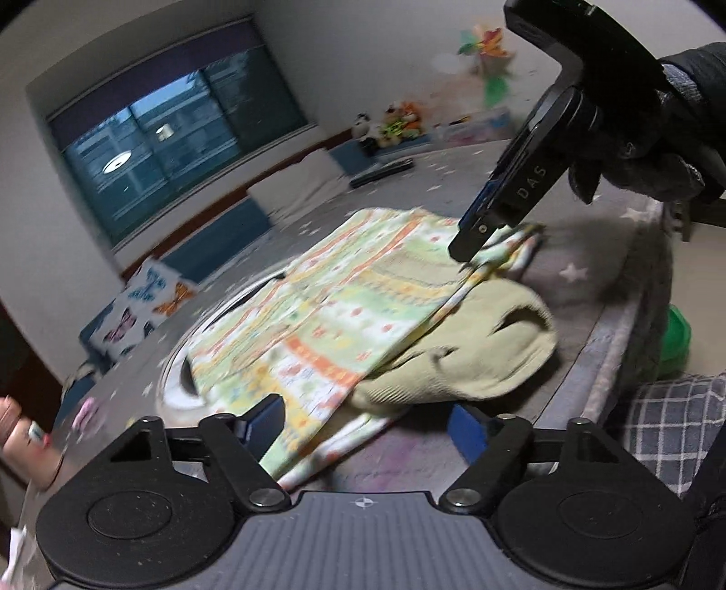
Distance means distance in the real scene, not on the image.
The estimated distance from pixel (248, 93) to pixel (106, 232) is 1.732 m.
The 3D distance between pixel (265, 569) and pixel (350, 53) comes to 2.666 m.
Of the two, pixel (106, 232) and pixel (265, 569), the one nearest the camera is pixel (265, 569).
